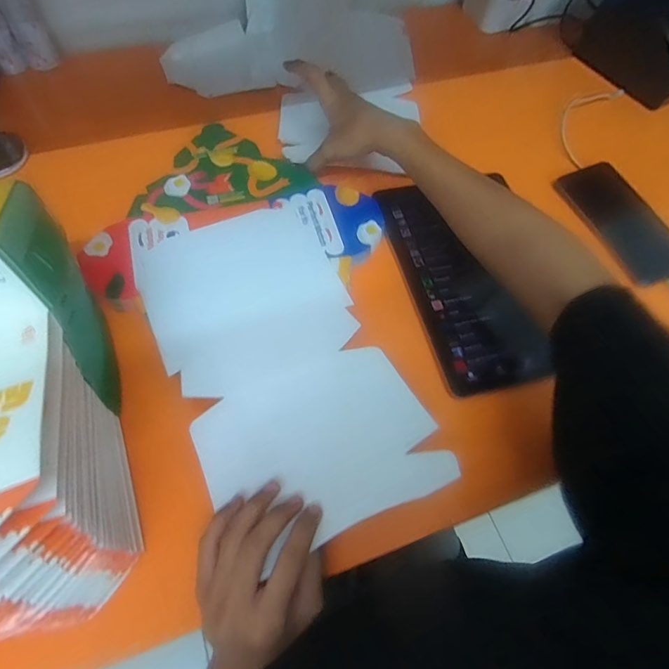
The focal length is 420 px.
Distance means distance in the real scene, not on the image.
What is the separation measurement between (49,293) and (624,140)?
2.531ft

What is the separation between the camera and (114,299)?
38.5 centimetres

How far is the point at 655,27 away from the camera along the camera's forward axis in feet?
1.85

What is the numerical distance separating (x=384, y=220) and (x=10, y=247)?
338 mm

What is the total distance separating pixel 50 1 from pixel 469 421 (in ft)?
2.20

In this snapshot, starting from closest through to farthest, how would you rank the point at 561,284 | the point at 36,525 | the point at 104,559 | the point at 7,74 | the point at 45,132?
the point at 36,525
the point at 104,559
the point at 561,284
the point at 7,74
the point at 45,132

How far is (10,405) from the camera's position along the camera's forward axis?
0.668ft

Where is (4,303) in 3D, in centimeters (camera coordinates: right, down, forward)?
(-18.9, -1.7, 22.9)

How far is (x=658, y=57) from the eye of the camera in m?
0.58

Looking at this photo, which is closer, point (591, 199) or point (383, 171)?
point (383, 171)

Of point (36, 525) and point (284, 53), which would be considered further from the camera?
point (284, 53)

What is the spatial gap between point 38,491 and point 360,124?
39.4cm

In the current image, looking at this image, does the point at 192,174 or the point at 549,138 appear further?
the point at 549,138

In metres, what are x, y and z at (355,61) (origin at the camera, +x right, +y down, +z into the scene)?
(0.029, -0.411, 0.647)

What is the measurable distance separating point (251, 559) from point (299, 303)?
0.22 metres

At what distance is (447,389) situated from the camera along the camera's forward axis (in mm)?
398

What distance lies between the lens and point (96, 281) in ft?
1.27

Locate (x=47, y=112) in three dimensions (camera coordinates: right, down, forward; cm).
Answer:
(-39.7, -30.6, 56.2)

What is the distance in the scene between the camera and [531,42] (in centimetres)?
67.9

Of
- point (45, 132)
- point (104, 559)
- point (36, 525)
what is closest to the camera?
point (36, 525)

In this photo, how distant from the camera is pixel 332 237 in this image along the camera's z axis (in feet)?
1.45

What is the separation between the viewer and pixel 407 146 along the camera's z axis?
0.39 meters

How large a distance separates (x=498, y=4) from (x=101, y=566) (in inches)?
32.24
